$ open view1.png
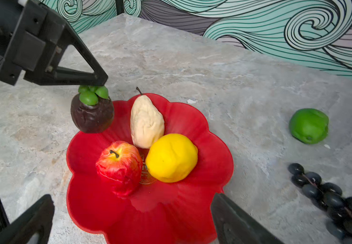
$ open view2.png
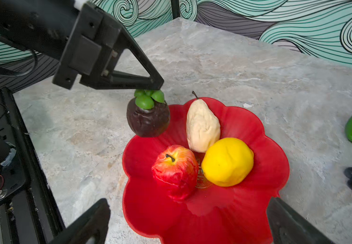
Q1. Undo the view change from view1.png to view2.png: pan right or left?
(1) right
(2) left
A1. 1

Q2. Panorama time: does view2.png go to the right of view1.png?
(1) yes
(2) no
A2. 2

